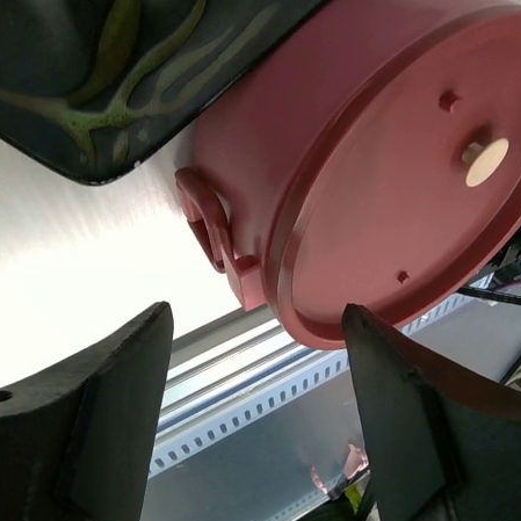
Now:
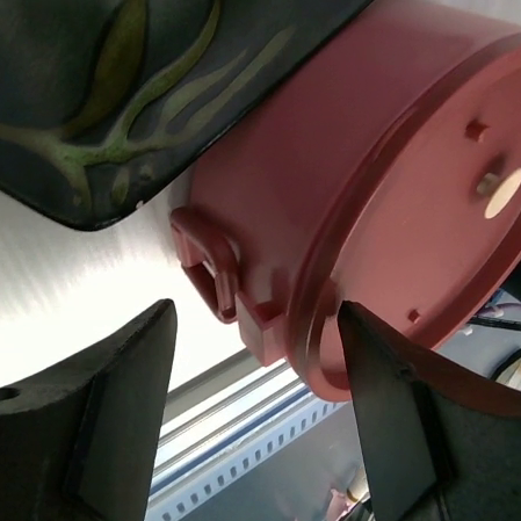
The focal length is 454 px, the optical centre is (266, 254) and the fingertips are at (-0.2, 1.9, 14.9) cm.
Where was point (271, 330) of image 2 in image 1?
[247, 277]
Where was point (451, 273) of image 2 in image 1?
[442, 238]
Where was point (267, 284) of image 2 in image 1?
[252, 239]
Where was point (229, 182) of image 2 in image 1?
[219, 146]
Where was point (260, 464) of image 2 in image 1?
[274, 411]
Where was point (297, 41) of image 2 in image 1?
[280, 17]
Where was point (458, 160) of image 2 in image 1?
[435, 130]
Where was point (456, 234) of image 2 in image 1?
[444, 201]
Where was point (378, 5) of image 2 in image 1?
out of view
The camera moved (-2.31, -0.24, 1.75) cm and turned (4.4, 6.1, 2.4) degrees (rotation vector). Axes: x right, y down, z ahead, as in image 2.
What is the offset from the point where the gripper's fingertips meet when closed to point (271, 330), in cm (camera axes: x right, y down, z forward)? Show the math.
Match in image 1: (247, 277)
Lens distortion: small
With the camera's turn undone = (247, 277) rotated by (-4.4, -6.1, -2.4) degrees = (200, 314)
Parallax in x = 200 - 271 = -71 px
Pixels from centre = 200 - 266 = -66 px
Depth = (focal length * move right - pixels from centre * move ahead) / parallax = (454 * (-2.31) - (-66) * 1.75) / (-71) = (-1048.74 - (-115.5)) / (-71) = -933.24 / (-71) = 13.1 cm
Right of the camera = (x - centre x) * depth / focal length = (271 - 266) * 13.1 / 454 = 0.1 cm
Down from the camera = (y - centre y) * depth / focal length = (330 - 254) * 13.1 / 454 = 2.2 cm
From the fingertips = (right, down, depth) - fingertips = (0.1, 2.2, 13.1) - (-0.2, 1.9, 14.9) = (0.3, 0.3, -1.8) cm
Is that point where the fingertips would close? maybe
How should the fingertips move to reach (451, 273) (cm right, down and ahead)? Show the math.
Match in image 1: (442, 238)
Lens distortion: small
With the camera's turn undone = (442, 238) rotated by (-4.4, -6.1, -2.4) degrees = (388, 267)
Parallax in x = 388 - 451 = -63 px
Pixels from centre = 388 - 266 = 122 px
Depth = (focal length * move right - pixels from centre * move ahead) / parallax = (454 * (-2.31) - 122 * 1.75) / (-63) = (-1048.74 - 213.5) / (-63) = -1262.24 / (-63) = 20.0 cm
Right of the camera = (x - centre x) * depth / focal length = (451 - 266) * 20.0 / 454 = 8.1 cm
Down from the camera = (y - centre y) * depth / focal length = (273 - 254) * 20.0 / 454 = 0.8 cm
From the fingertips = (right, down, depth) - fingertips = (8.1, 0.8, 20.0) - (-0.2, 1.9, 14.9) = (8.3, -1.1, 5.1) cm
Is that point where the fingertips would close? no
